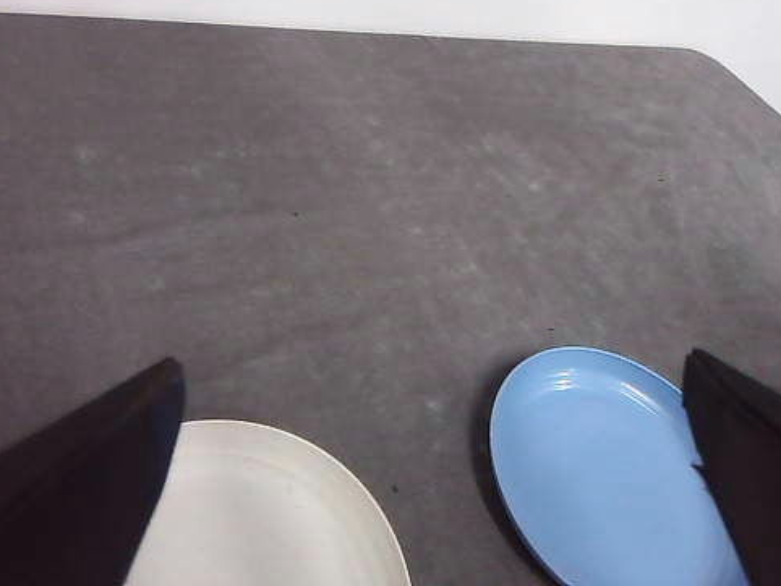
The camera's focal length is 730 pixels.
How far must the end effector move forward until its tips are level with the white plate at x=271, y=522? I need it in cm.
22.3
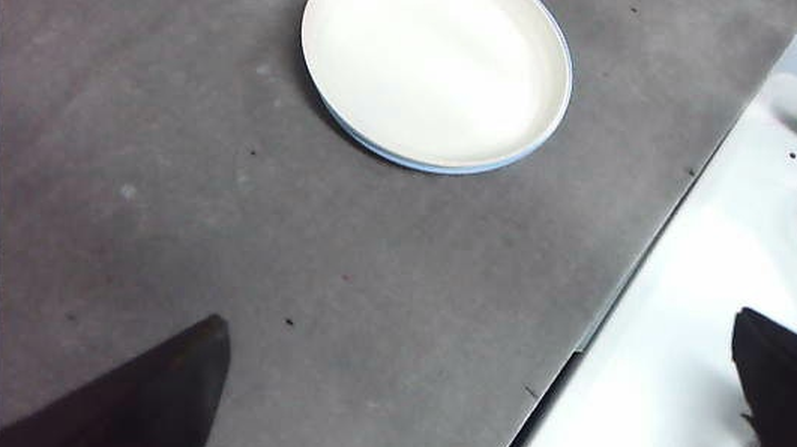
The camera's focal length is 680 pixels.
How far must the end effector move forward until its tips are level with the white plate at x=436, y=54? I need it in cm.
43.1
